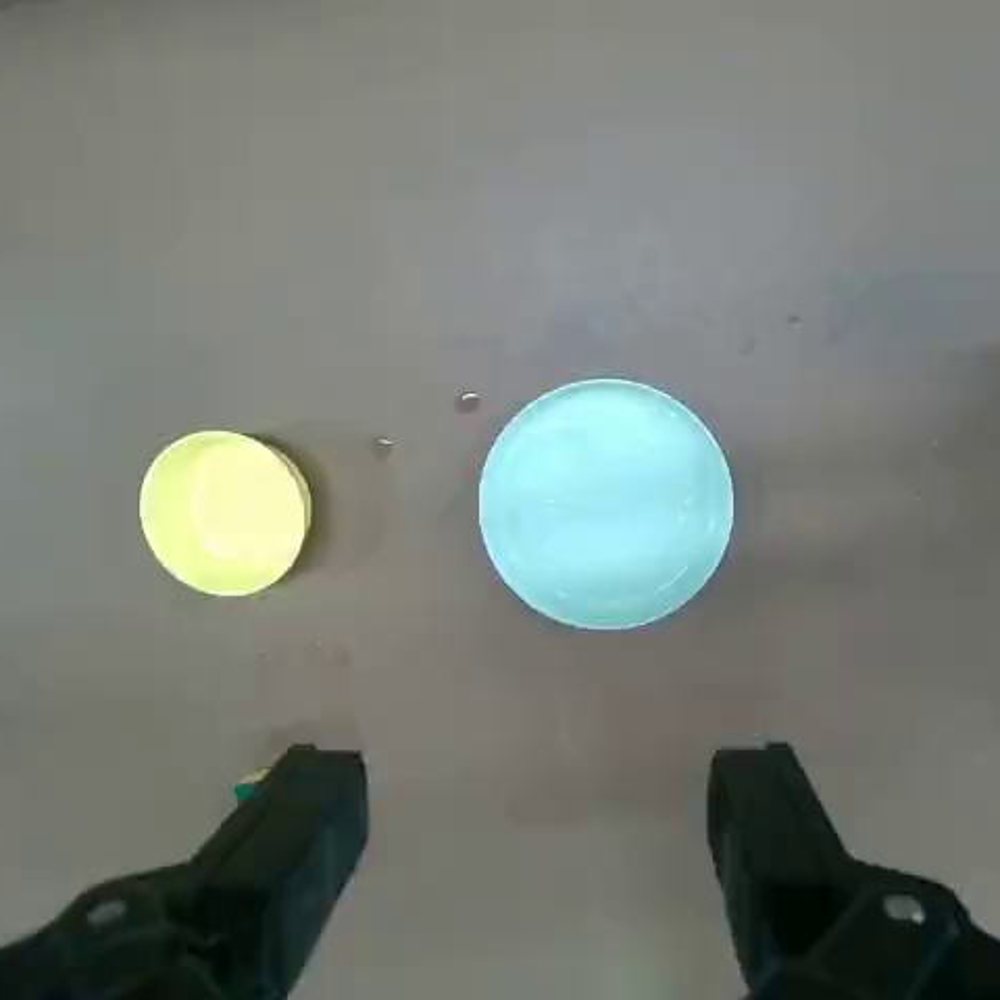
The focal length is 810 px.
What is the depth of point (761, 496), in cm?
59.6
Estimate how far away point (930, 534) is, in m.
0.597
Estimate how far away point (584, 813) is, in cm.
64.7
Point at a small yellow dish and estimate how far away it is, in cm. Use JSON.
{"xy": [223, 501], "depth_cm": 60.3}
